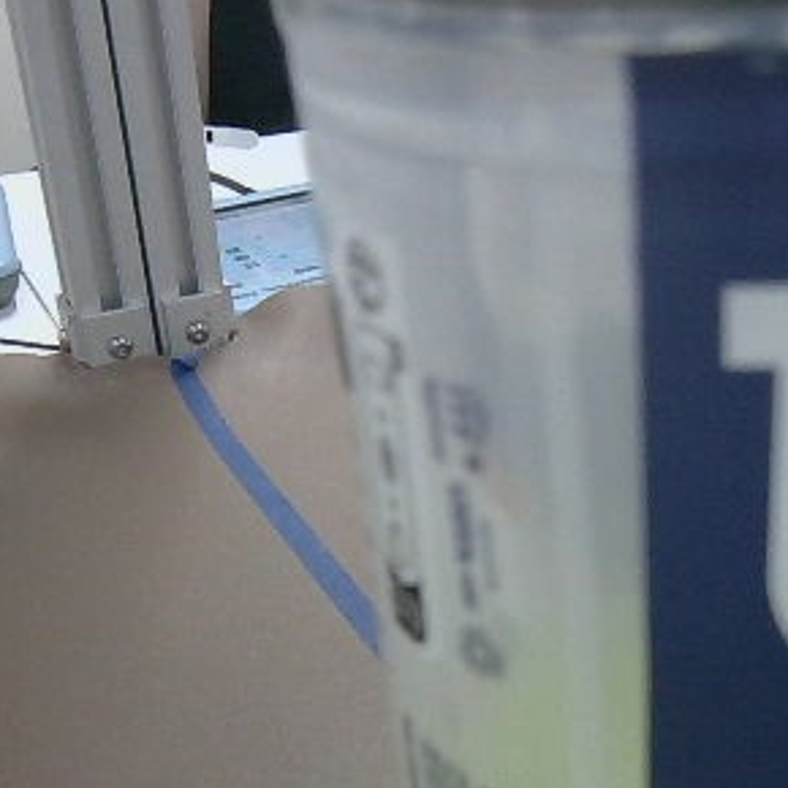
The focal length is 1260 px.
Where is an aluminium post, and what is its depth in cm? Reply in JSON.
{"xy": [129, 131], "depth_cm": 48.5}
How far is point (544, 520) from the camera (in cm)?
10.1
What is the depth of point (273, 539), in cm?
41.6
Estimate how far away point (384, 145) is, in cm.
9.8
